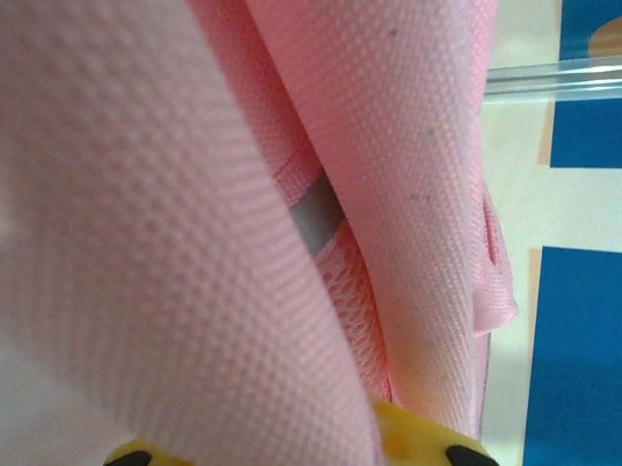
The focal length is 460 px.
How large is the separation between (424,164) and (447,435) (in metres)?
0.040

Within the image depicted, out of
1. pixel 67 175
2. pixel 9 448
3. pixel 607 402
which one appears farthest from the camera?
pixel 607 402

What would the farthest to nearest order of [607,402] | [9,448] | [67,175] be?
[607,402]
[9,448]
[67,175]

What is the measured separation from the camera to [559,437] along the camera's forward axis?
58.8 cm

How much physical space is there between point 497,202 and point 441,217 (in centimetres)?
64.5

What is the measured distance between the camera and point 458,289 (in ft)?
0.249

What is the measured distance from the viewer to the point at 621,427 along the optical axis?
1.851 feet

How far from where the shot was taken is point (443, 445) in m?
0.065

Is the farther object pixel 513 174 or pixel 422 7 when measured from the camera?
pixel 513 174

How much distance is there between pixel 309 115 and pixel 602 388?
0.661m

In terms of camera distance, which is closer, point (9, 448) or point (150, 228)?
point (150, 228)

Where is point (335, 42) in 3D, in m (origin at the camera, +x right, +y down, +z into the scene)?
(0.003, -0.025, 0.059)

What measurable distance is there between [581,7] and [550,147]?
0.191 metres

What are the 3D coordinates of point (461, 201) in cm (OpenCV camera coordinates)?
(2.2, -0.5, 6.9)

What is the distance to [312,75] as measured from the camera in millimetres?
63

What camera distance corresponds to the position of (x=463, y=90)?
6.2cm

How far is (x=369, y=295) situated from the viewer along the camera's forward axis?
8.3 cm

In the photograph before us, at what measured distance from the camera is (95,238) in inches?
1.64

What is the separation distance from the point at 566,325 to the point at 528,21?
385 mm

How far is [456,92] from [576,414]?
2.159 feet

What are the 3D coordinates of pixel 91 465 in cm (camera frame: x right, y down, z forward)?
(-7.6, 8.1, 15.5)

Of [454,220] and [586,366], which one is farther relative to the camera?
[586,366]

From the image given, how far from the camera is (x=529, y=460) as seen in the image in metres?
0.597
